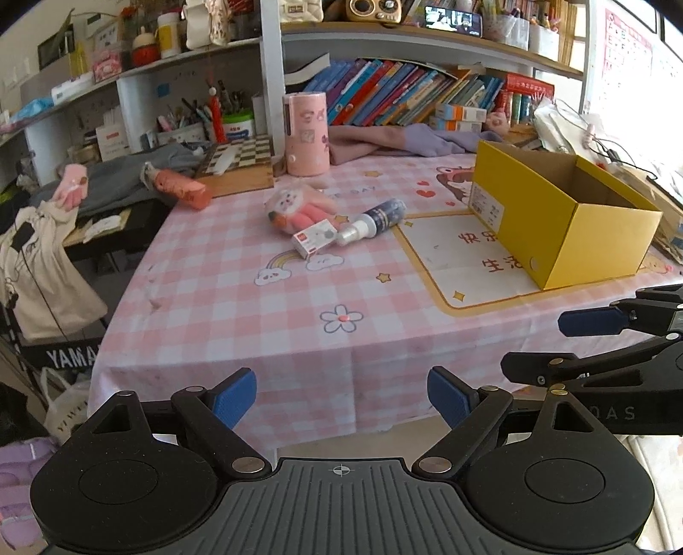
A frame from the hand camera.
Seen from the camera, the small white box @ 314,237 lies at a depth of 37.1 centimeters.
The actual distance between the open yellow cardboard box @ 564,214 and the pink checked tablecloth @ 239,316 is close to 34.9 centimeters.
The range from the camera to the pink cylinder @ 305,135 is 52.4 centimeters.
